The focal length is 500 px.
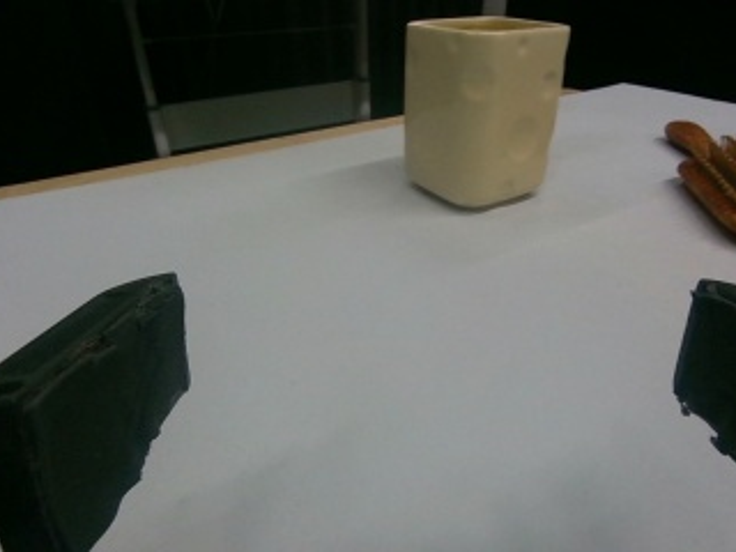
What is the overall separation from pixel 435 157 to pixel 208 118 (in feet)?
5.16

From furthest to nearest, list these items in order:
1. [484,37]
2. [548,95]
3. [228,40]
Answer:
1. [228,40]
2. [548,95]
3. [484,37]

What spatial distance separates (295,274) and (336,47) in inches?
70.05

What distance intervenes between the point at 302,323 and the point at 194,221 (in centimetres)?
14.2

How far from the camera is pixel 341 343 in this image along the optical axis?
0.22 meters

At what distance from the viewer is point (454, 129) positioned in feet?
1.02

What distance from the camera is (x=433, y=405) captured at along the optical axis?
0.628ft

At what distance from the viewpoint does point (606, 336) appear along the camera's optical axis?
0.731 ft

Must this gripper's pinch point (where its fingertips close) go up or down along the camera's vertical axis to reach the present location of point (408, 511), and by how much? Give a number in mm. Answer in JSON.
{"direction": "down", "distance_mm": 66}

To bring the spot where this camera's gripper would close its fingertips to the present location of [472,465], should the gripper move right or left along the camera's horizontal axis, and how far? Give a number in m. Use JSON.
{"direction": "right", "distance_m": 0.022}

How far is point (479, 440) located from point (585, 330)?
0.09 metres

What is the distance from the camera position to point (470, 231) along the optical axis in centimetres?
31.4

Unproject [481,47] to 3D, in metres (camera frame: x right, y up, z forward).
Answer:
(0.064, 0.129, 0.279)

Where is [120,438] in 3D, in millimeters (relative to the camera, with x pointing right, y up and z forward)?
(-34, -22, 70)

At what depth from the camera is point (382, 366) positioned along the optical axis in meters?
0.21

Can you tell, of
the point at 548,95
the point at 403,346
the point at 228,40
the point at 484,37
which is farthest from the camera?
the point at 228,40

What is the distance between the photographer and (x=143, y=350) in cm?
7.5

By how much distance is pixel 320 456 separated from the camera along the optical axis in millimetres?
173

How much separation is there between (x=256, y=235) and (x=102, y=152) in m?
1.56

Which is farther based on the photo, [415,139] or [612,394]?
[415,139]

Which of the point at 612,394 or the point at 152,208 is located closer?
the point at 612,394

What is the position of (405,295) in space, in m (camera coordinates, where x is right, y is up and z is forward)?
(0.020, -0.010, 0.256)

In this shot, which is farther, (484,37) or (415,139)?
(415,139)

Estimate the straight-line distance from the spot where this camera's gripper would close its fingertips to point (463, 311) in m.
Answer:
0.13

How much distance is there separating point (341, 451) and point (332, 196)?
227 mm

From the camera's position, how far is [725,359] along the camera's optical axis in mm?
79

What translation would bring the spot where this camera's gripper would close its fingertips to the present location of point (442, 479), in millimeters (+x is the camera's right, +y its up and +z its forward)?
(11, -60, 50)
